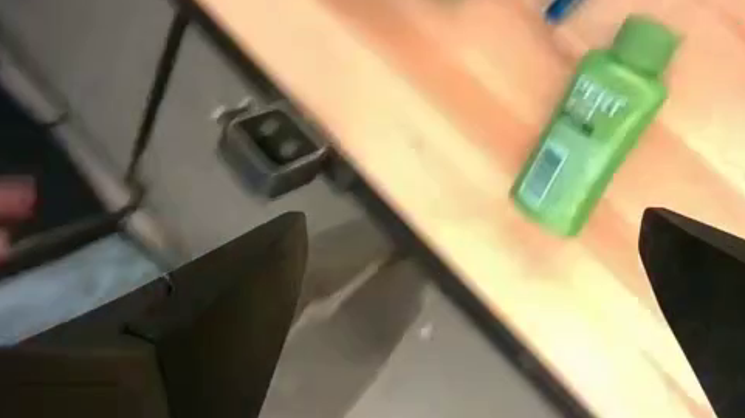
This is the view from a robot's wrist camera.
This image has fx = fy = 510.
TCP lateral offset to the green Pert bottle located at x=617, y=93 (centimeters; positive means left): -6.0
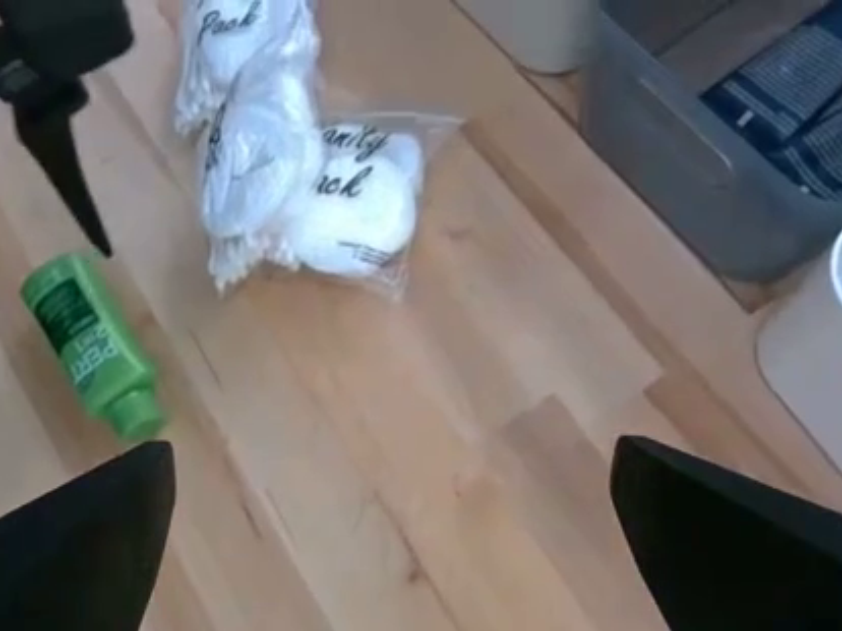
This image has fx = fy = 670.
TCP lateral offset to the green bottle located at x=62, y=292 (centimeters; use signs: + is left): 14.5
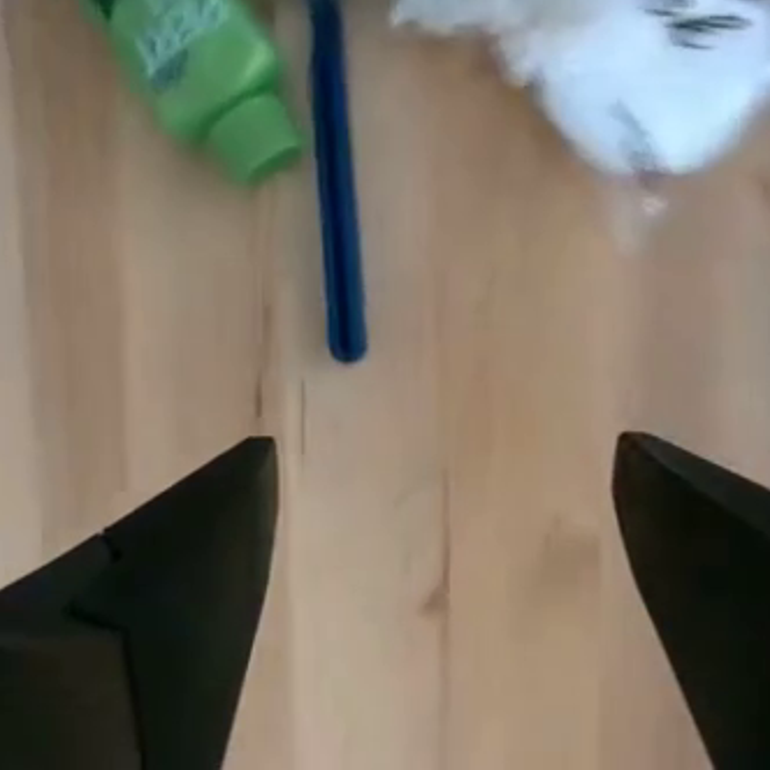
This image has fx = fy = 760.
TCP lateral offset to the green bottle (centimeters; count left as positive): 5.9
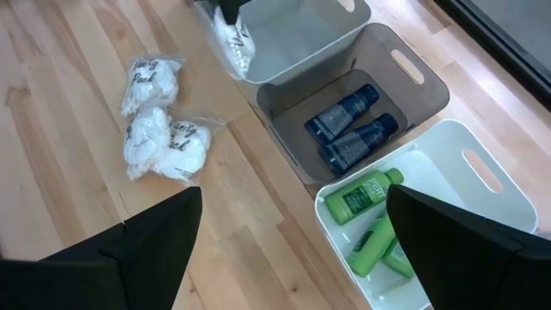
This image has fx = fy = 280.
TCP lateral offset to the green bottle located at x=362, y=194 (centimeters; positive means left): -9.4
